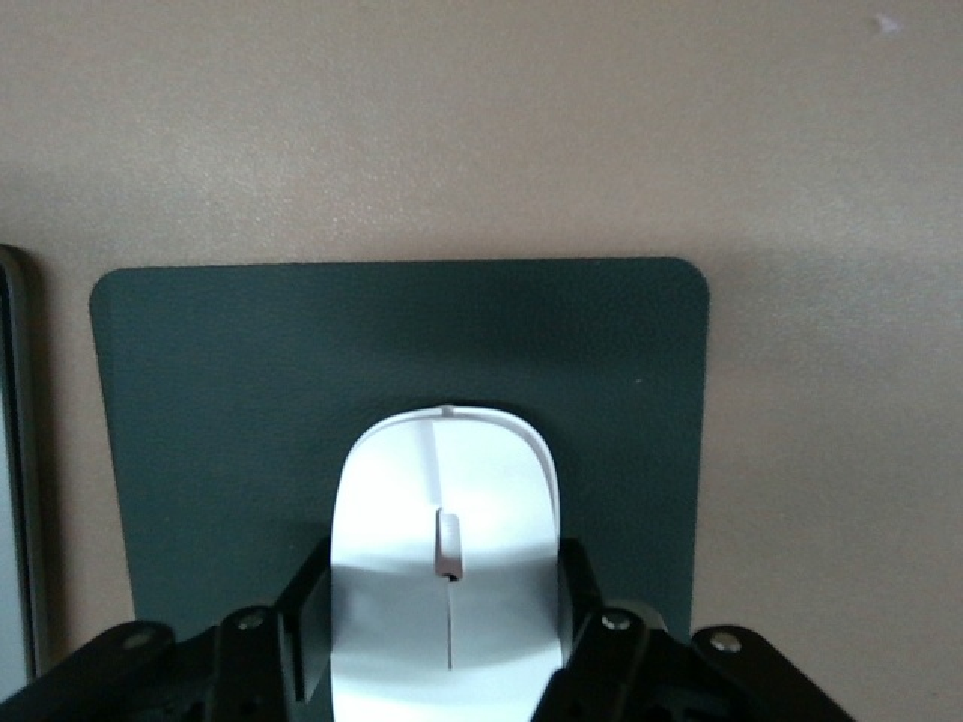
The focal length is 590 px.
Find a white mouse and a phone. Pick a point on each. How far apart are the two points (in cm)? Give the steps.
White mouse: pixel (446, 504), depth ~ 14.3 cm
Phone: pixel (27, 609), depth ~ 15.9 cm
Offset in the image plane ~ 12.0 cm
Depth offset = 15.9 - 14.3 = 1.6 cm
Distance = sqrt(offset in the image plane**2 + depth offset**2) = sqrt(12.0**2 + 1.6**2) = 12.1 cm
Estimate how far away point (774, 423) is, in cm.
16.1
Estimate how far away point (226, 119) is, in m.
0.145
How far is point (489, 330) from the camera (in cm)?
15.5
